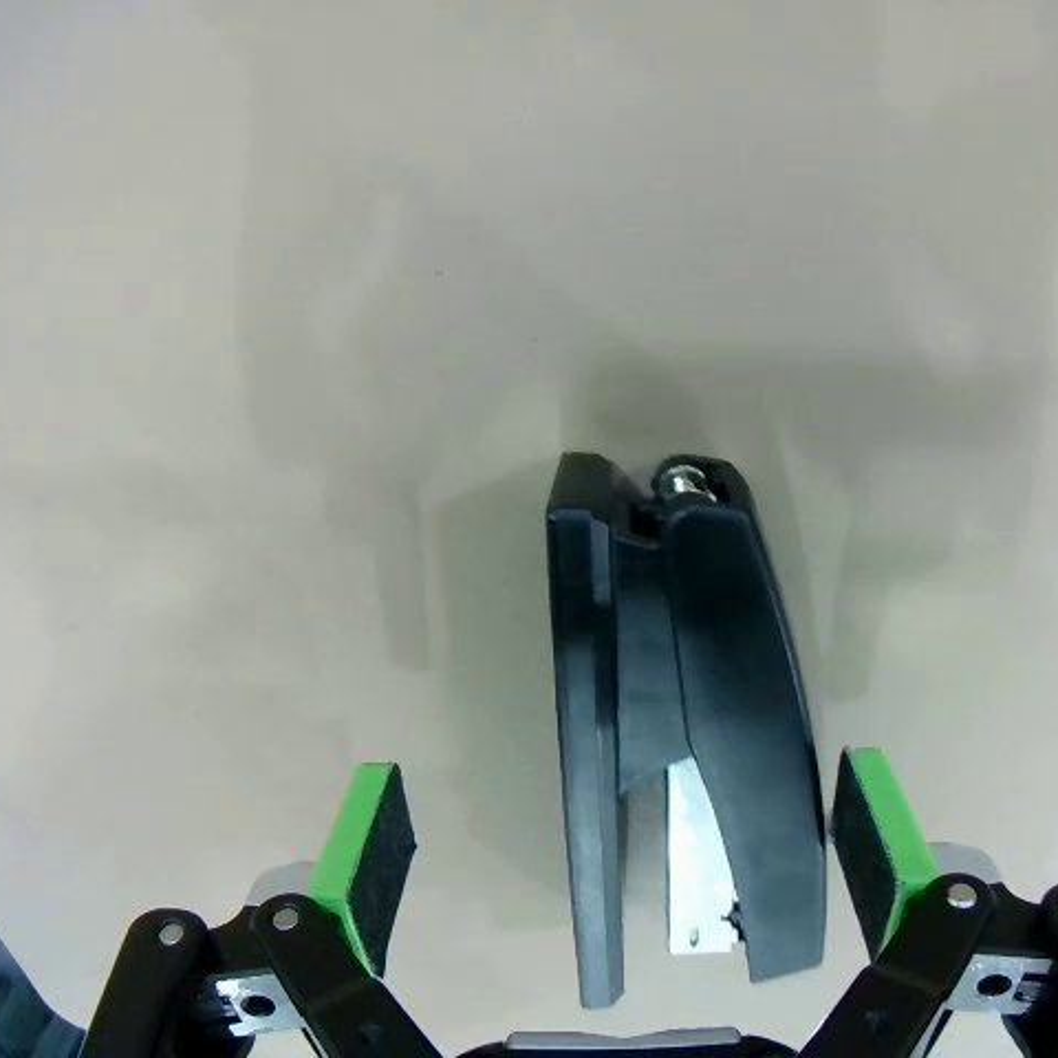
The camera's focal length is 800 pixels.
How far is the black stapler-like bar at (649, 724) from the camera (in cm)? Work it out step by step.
Physical span ≈ 4.1 cm
Edge pixels: (560, 731), (808, 712)
Apparent span = sqrt((808 - 560)^2 + (731 - 712)^2) = 249 px
Distance = focal length * physical span / apparent span = 800 * 4.1 / 249 = 13.2 cm
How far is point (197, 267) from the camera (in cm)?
13.8
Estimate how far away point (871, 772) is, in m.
0.13
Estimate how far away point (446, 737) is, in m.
0.17
